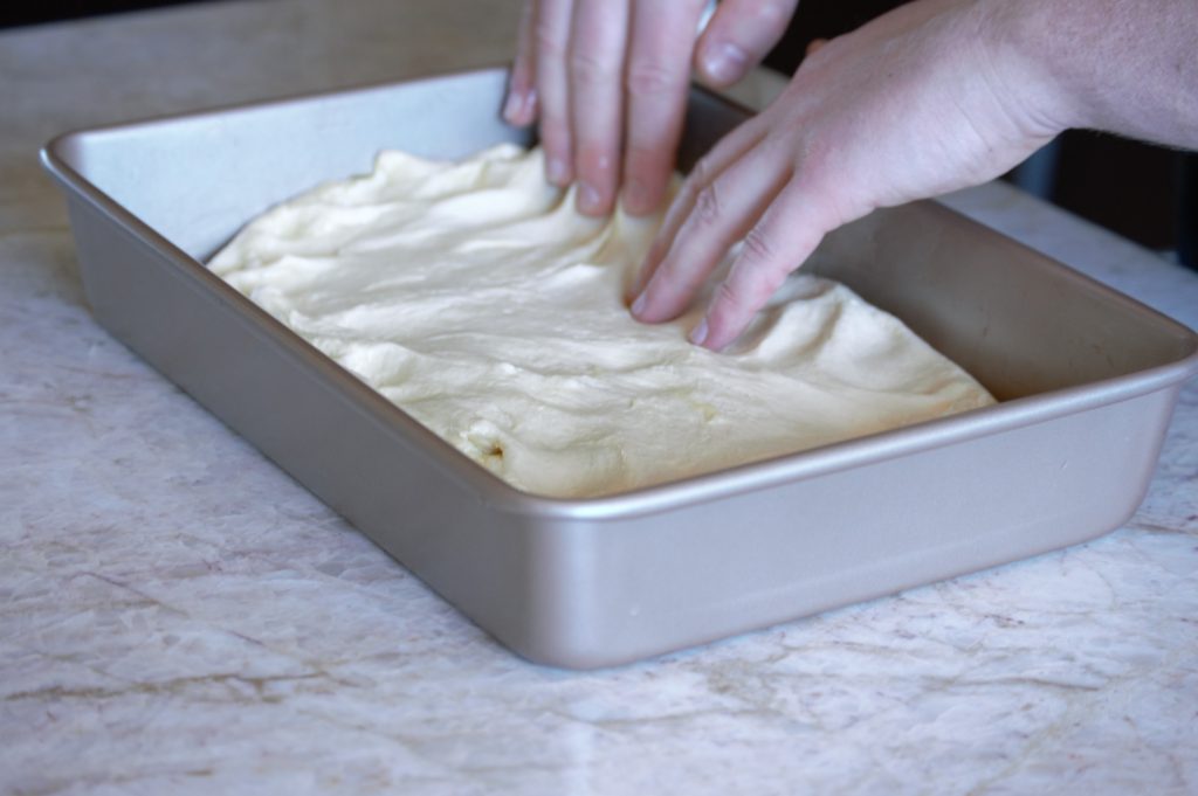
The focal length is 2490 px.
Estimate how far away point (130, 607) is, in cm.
74.3
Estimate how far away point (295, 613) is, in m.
0.740
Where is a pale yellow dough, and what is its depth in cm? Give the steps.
Pixel: (564, 331)
Endpoints: (229, 247), (990, 402)
Size in pixels = √((990 − 229)² + (402 − 247)²) = 777 px
Actual size ≈ 27.0 cm
Depth = focal length × actual size / size in pixels = 2490 × 27.0 / 777 = 86.5 cm
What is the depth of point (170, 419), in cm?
84.4
